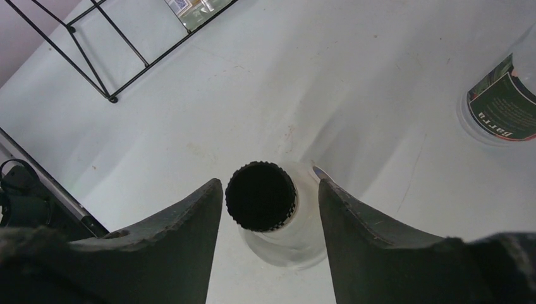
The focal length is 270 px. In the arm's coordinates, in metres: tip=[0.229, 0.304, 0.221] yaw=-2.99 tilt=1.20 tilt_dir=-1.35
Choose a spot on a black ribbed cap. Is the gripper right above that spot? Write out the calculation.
Black ribbed cap: at (261, 196)
Spot straight below the gripper: (269, 185)
Gap right in the picture ~ 0.004 m
Gap up in the picture ~ -0.012 m
Picture right, in the arm's axes = (cos(yaw), sin(yaw)) = (cos(-2.99), sin(-2.99)) = (-0.989, -0.151)
Picture up, in the arm's axes = (-sin(yaw), cos(yaw)) = (0.151, -0.989)
Move = gap right * picture right + gap up * picture up = 0.004 * (-0.989, -0.151) + (-0.012) * (0.151, -0.989) = (-0.006, 0.011) m
New position = tip + move = (0.229, 0.304) + (-0.006, 0.011) = (0.223, 0.315) m
Length of the move = sqrt((-0.006)**2 + 0.011**2) = 0.013 m
Lined up (within 0.02 m)? 0.013 < 0.02, so yes
